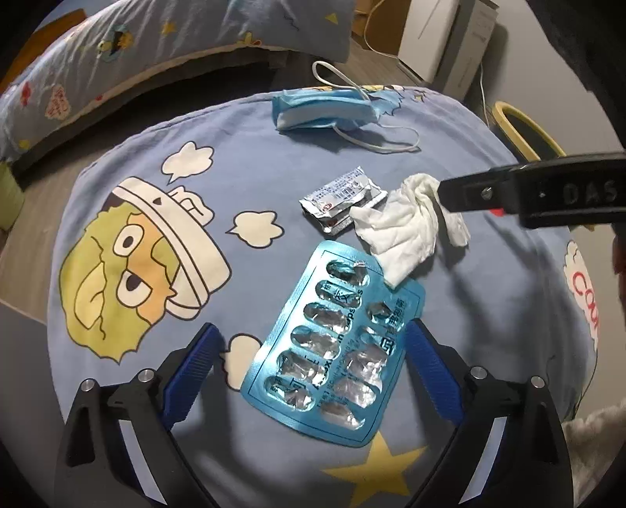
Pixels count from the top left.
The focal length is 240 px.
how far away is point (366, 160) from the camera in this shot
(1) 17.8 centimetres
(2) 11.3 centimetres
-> (1) 17.8 centimetres
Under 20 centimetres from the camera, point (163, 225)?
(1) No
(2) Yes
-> (2) Yes
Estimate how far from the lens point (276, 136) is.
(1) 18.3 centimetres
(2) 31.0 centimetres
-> (1) 18.3 centimetres
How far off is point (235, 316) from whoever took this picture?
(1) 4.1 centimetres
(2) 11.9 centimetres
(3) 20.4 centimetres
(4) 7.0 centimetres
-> (2) 11.9 centimetres
